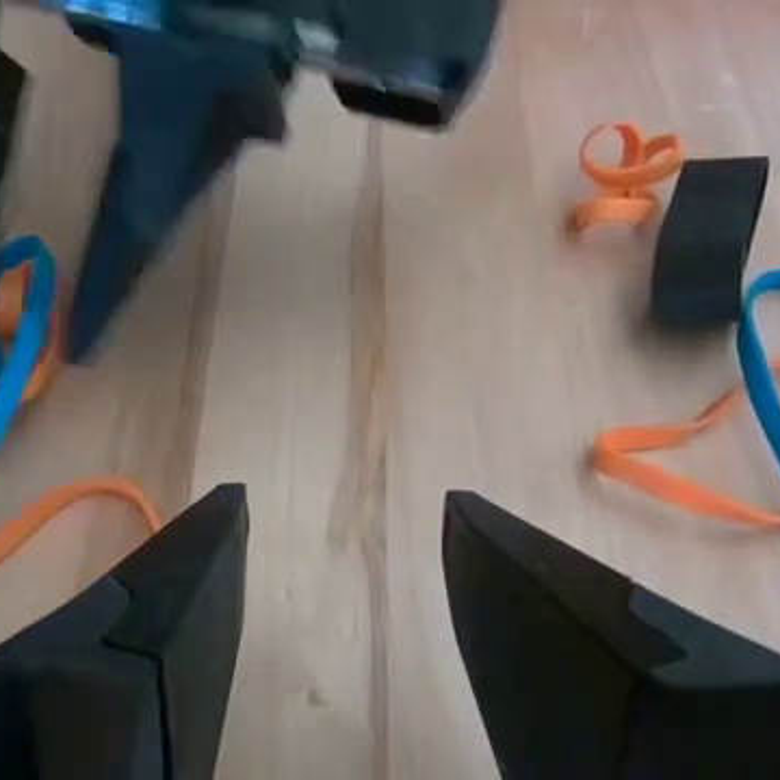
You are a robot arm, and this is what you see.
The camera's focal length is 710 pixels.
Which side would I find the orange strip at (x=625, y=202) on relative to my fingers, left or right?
right
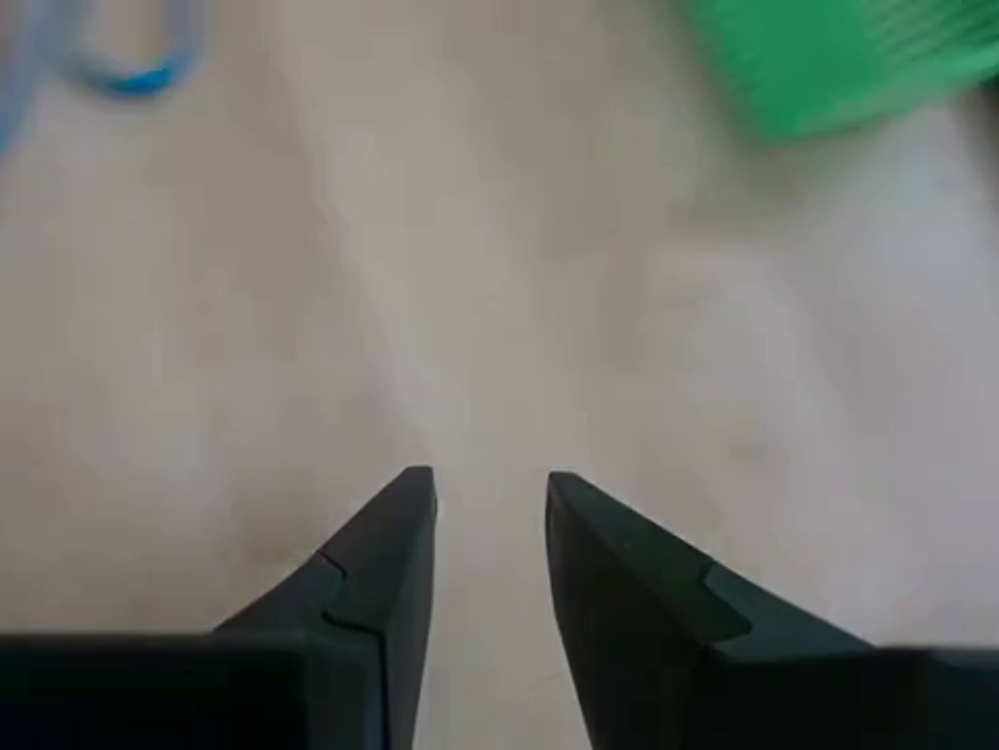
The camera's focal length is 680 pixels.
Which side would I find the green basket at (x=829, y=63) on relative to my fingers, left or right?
right
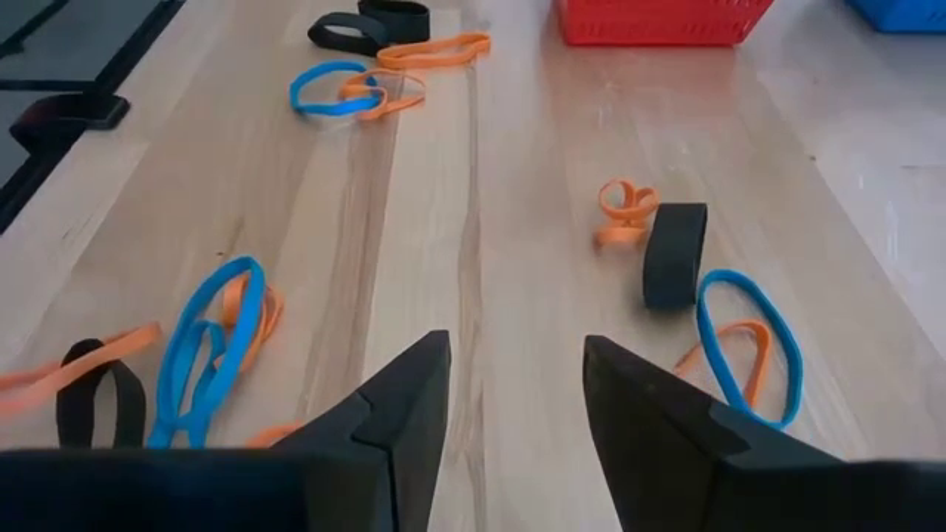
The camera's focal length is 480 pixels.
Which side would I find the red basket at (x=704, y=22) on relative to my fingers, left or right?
right
